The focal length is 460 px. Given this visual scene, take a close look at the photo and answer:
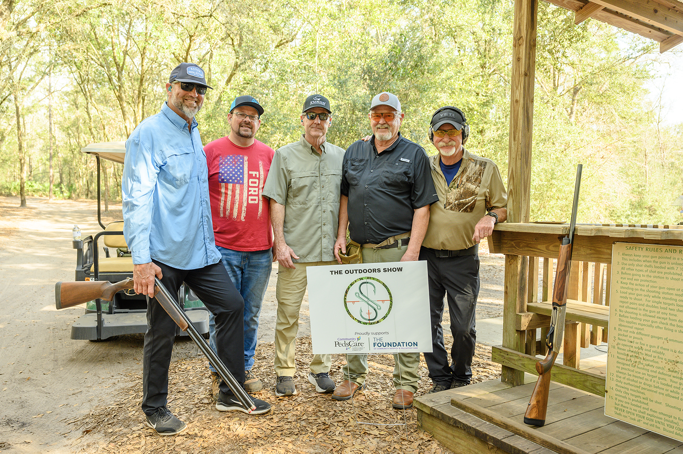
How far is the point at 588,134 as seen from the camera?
17.6 m

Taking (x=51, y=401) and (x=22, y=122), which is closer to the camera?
(x=51, y=401)

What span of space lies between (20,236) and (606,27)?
2447 cm

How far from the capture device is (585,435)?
112 inches

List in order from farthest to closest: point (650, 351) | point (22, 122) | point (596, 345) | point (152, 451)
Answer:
point (22, 122)
point (596, 345)
point (152, 451)
point (650, 351)

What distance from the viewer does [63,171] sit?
2510 inches

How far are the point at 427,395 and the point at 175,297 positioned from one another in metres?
2.15

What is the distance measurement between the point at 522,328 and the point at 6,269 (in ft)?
40.4

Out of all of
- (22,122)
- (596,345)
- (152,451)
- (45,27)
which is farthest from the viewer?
(22,122)

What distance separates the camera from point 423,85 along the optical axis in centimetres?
1429

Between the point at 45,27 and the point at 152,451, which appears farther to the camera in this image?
the point at 45,27

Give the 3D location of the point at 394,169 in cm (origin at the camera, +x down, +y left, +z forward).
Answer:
(-49, -45, 389)

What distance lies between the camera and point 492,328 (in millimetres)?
6730

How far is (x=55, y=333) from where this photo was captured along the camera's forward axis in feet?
21.4

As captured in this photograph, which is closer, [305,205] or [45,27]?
[305,205]

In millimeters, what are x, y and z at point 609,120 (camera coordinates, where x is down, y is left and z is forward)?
(-4846, -12129, 20859)

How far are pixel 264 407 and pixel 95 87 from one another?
2927cm

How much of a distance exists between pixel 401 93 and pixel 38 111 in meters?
41.1

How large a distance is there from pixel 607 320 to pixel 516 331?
0.65 metres

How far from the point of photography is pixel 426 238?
13.1 feet

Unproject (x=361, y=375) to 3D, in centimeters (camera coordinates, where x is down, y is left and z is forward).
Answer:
(136, -18, 421)

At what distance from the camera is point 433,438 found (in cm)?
345

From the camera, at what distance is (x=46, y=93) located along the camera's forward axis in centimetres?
3675
